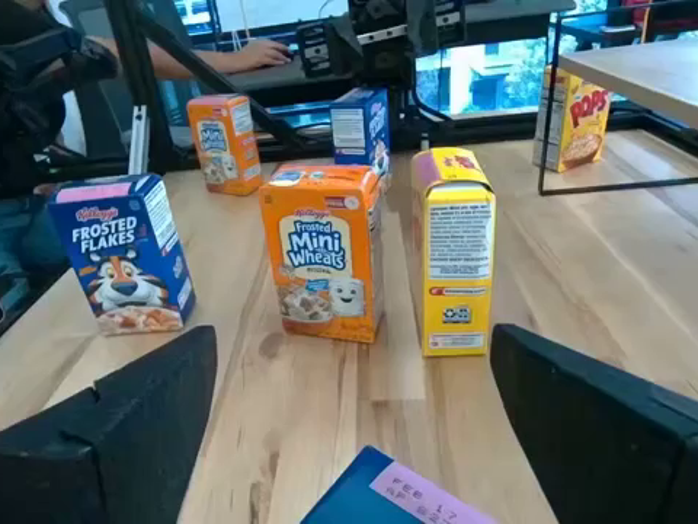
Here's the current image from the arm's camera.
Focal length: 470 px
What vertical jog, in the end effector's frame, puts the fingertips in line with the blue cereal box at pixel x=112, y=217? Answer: Shift 3.3 centimetres down.
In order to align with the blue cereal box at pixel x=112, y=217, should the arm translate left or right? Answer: That's left.
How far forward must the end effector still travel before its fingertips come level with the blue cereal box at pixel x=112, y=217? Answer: It's 23.3 centimetres.
